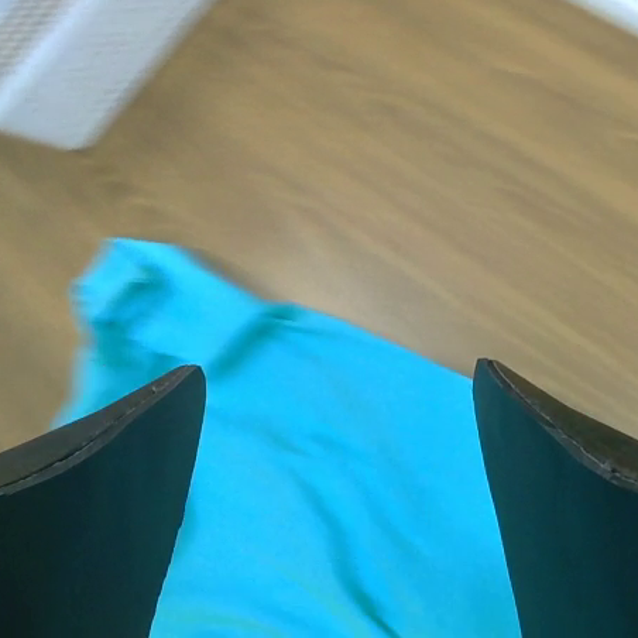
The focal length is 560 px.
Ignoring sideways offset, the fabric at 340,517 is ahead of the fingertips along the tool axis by 32 mm.
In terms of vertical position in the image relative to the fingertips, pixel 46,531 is further down.
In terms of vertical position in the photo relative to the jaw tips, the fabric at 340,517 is further down.
